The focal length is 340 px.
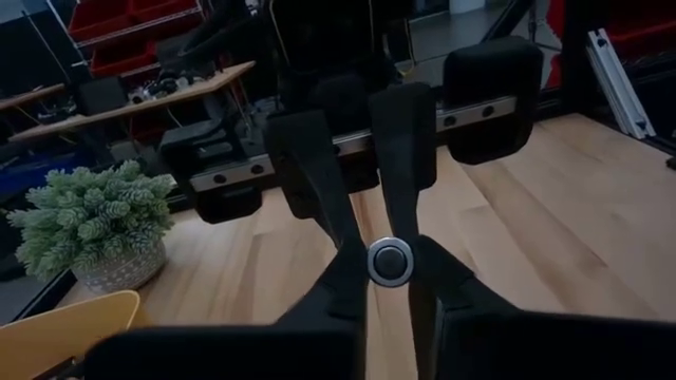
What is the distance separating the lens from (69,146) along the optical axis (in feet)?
9.392

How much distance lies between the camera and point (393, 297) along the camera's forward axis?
0.291 m

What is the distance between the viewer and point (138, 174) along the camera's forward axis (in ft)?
1.319

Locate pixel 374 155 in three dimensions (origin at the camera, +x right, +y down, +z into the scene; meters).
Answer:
(0.018, -0.019, 0.178)

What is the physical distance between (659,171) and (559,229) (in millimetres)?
137

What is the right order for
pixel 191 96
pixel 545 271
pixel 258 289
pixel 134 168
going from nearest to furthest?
1. pixel 545 271
2. pixel 258 289
3. pixel 134 168
4. pixel 191 96

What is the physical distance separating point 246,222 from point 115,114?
7.632ft

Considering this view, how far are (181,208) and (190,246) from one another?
11.6cm

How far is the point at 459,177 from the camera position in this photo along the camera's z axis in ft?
1.388

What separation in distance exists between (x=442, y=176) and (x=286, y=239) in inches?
8.26

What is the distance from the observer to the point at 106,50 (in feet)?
9.876

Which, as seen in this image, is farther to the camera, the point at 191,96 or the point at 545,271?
the point at 191,96

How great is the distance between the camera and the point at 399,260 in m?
0.089

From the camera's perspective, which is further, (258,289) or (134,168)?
(134,168)

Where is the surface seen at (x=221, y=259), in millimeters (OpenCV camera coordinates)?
(-141, 79, 405)

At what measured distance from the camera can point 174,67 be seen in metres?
2.725

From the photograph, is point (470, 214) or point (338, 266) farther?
point (470, 214)

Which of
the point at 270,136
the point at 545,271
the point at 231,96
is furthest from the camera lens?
the point at 231,96

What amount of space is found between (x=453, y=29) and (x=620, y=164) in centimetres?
414.5

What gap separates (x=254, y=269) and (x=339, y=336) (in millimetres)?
357

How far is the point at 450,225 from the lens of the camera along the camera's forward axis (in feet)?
1.155

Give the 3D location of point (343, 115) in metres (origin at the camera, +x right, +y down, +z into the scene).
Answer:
(0.002, -0.038, 0.169)

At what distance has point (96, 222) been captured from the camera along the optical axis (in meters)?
0.333
